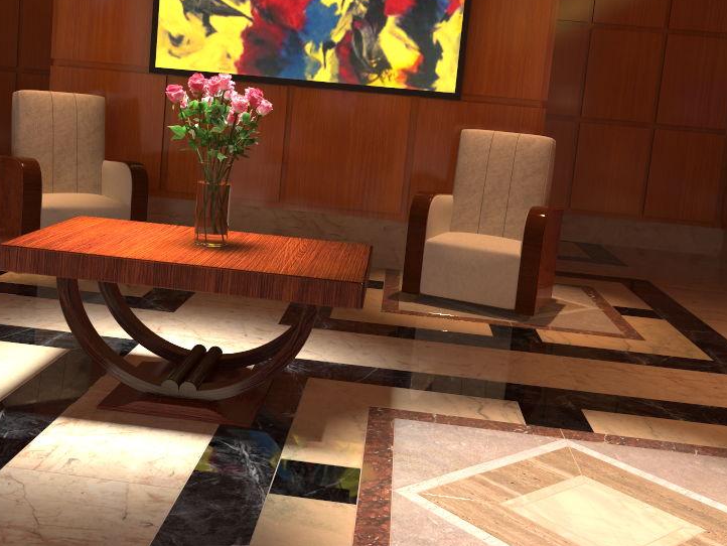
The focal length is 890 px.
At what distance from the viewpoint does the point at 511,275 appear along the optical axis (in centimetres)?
475

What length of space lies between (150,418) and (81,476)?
0.48 meters

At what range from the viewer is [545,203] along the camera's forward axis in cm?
510

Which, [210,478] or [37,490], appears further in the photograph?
[210,478]

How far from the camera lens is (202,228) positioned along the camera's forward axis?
3.05 meters

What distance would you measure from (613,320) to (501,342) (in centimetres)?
100

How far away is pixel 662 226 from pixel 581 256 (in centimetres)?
118

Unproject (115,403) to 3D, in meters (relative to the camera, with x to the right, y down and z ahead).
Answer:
(-0.83, 0.43, 2.97)

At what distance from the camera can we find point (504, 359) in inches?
159

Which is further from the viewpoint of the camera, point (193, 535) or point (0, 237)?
point (0, 237)

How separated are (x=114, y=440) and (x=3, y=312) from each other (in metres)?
1.53

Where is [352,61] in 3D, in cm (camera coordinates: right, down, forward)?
(-7, -132, 553)

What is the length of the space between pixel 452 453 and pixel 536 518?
17.2 inches

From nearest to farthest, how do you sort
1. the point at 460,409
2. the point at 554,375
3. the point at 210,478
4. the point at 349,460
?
the point at 210,478
the point at 349,460
the point at 460,409
the point at 554,375

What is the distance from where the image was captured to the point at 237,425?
2.93m

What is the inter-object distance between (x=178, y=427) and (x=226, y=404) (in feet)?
0.69

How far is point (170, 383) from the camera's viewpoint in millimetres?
2959

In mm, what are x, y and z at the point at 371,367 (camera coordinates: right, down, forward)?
(29, 384, 3709)

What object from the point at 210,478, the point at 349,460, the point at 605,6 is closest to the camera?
the point at 210,478

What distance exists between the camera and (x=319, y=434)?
2931 millimetres

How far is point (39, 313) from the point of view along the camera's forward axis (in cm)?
398

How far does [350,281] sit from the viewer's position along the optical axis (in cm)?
272

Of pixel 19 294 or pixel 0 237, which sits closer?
pixel 19 294
